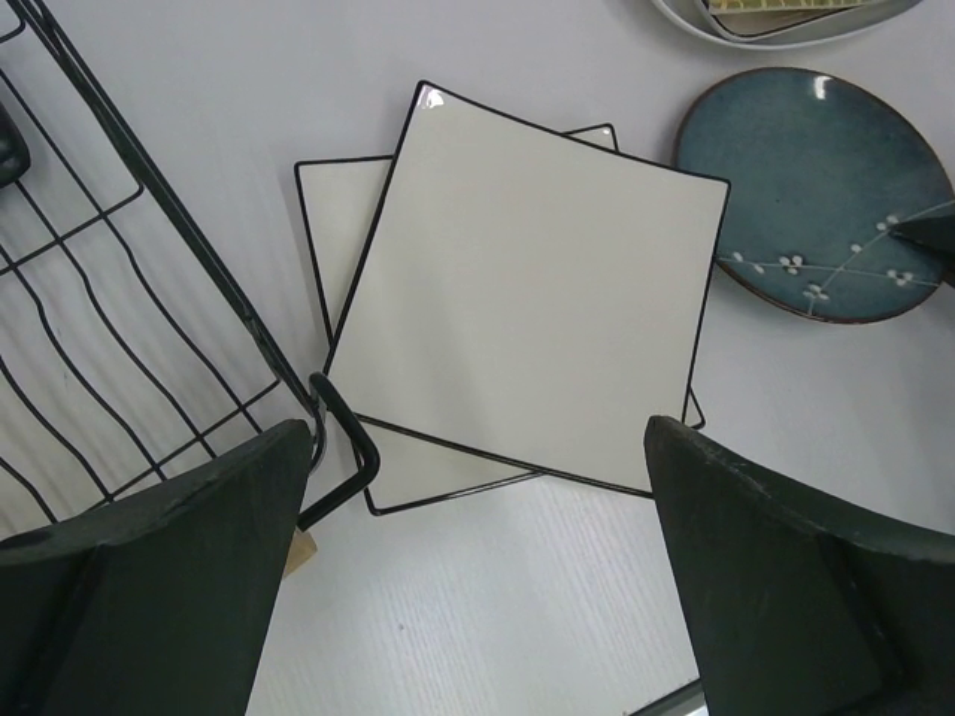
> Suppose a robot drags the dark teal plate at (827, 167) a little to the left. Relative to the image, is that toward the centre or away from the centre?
toward the centre
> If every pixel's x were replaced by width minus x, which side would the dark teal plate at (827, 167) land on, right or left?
left
